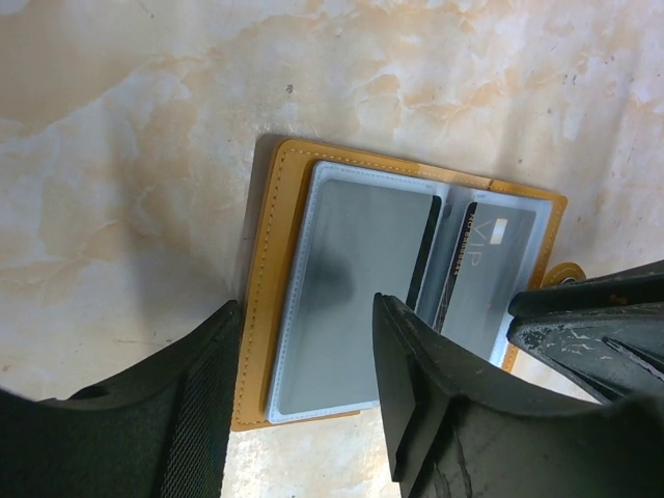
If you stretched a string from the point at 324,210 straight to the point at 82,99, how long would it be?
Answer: 0.079 m
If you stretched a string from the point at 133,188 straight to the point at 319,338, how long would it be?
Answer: 0.085 m
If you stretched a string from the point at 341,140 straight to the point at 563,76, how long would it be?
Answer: 0.118 m
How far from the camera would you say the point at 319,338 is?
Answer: 0.169 m
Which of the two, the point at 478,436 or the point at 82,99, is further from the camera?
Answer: the point at 82,99
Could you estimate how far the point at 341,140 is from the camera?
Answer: 0.154 m
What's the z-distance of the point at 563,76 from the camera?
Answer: 0.202 m
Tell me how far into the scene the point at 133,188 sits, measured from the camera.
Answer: 0.124 m
